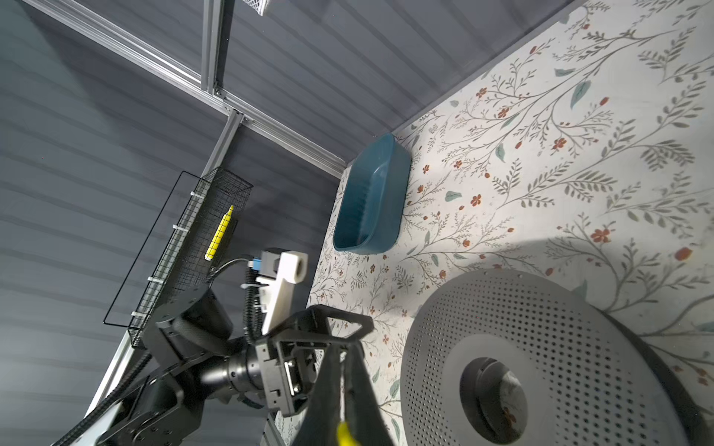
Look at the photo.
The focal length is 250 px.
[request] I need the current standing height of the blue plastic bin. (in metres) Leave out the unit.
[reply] 0.065
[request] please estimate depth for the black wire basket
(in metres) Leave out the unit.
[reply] 0.646
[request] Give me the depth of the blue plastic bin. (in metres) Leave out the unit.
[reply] 0.590
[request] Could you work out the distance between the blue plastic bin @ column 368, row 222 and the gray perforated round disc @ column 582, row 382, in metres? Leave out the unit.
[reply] 0.451
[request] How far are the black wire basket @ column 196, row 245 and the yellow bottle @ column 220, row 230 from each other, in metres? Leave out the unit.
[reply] 0.150
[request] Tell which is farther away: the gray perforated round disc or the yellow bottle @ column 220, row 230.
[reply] yellow bottle
